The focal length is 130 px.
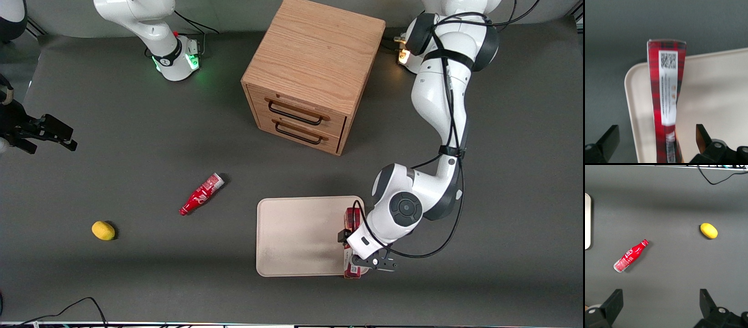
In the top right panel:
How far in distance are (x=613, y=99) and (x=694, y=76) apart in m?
0.16

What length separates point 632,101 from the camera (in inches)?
9.47

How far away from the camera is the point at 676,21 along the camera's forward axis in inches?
9.91

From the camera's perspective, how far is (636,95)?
242 millimetres

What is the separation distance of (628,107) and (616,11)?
17.7 centimetres

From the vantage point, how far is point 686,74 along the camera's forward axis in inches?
9.91

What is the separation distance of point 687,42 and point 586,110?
0.23 m

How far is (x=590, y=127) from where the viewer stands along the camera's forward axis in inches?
9.27

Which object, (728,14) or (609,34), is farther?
(728,14)

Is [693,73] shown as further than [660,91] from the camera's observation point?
Yes

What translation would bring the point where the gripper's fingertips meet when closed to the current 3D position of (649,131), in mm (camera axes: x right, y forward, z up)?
(-20, 80, -39)

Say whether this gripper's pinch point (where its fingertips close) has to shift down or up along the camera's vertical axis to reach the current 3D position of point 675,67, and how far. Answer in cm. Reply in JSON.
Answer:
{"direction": "up", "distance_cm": 6.8}

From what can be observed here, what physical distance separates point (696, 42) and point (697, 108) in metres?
0.13

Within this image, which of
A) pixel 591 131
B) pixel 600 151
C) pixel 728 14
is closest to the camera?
pixel 600 151

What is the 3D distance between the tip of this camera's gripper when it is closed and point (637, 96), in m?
0.09

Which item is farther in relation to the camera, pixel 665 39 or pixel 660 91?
pixel 665 39

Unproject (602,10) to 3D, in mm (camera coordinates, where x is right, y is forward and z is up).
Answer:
(-116, 239, 129)

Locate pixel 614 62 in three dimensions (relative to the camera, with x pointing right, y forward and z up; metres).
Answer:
(-0.095, 0.240, 0.034)

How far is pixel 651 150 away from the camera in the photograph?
0.24 m

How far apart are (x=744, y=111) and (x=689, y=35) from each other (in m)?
0.19

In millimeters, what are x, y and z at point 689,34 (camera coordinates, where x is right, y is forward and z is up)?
(45, 254, 90)

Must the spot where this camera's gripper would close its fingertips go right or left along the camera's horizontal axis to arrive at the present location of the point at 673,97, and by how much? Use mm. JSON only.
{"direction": "right", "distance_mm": 19}

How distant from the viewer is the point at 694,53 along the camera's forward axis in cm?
25.5

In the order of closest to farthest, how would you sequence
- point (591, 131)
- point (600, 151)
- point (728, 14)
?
point (600, 151)
point (591, 131)
point (728, 14)

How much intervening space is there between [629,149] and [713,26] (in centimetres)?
28.4

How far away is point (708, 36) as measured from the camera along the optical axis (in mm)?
258

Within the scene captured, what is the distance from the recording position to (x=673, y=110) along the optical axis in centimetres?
13.0
